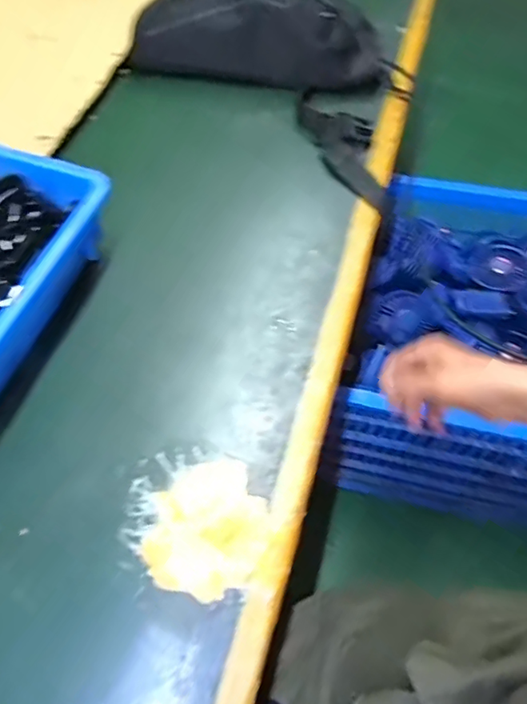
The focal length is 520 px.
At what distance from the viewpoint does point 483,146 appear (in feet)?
5.97

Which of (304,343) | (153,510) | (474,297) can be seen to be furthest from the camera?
(474,297)

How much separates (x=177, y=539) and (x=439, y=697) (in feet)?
0.59

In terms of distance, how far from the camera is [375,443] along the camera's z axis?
88.7 centimetres

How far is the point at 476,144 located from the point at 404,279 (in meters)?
1.21

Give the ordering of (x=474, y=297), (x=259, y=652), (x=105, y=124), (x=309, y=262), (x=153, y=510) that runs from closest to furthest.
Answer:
(x=259, y=652) → (x=153, y=510) → (x=309, y=262) → (x=105, y=124) → (x=474, y=297)

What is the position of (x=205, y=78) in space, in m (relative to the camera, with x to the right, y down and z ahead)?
(-0.067, -0.308, 0.572)

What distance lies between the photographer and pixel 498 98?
1.81 m

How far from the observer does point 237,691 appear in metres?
0.31

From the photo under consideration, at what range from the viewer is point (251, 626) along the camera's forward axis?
326mm

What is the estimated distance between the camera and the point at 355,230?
1.597ft

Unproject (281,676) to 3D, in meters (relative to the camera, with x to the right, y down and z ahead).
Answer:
(0.012, 0.258, 0.433)

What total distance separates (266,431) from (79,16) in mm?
542

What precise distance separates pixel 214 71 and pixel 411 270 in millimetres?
475

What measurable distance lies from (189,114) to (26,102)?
18.0 cm

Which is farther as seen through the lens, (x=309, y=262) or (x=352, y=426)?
(x=352, y=426)

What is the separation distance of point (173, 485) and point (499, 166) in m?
1.85

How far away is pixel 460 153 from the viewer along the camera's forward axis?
1.86 meters

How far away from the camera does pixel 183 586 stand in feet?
1.09

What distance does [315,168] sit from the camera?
1.717 ft

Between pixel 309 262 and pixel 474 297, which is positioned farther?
pixel 474 297

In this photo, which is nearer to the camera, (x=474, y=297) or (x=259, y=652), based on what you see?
(x=259, y=652)

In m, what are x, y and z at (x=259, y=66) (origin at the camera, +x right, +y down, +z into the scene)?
(-0.006, -0.313, 0.564)
